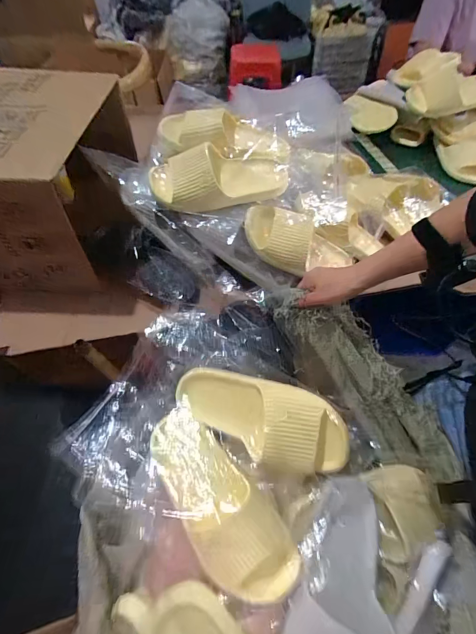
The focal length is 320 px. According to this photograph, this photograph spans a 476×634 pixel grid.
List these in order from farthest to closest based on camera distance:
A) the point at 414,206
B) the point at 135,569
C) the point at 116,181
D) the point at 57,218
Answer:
the point at 414,206, the point at 116,181, the point at 57,218, the point at 135,569

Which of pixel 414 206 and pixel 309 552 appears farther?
pixel 414 206

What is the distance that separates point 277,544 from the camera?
396 mm

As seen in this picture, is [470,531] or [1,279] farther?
[1,279]

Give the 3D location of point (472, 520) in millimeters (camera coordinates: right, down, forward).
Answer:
(303, 263, 404)

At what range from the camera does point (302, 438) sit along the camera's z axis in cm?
42.5

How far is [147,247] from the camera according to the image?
24.91 inches

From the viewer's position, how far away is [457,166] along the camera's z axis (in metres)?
1.03

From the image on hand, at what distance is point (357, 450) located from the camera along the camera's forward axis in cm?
50.9

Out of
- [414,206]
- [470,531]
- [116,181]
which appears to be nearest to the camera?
[470,531]

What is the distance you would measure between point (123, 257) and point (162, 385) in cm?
30.0

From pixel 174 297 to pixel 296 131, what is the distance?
0.38m

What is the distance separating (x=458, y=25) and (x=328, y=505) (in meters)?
1.78

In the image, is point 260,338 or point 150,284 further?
point 150,284

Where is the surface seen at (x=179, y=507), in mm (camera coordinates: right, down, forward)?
(-70, 230, 387)

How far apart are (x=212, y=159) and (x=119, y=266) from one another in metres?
0.27

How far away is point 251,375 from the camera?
485mm

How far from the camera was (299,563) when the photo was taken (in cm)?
39.5

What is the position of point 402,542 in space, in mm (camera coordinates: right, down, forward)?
(226, 309, 432)

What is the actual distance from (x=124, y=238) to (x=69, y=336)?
22.0 cm

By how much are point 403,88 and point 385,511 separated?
1223 millimetres

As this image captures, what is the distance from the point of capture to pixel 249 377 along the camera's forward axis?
47.5 centimetres

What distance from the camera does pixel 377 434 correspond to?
0.50m
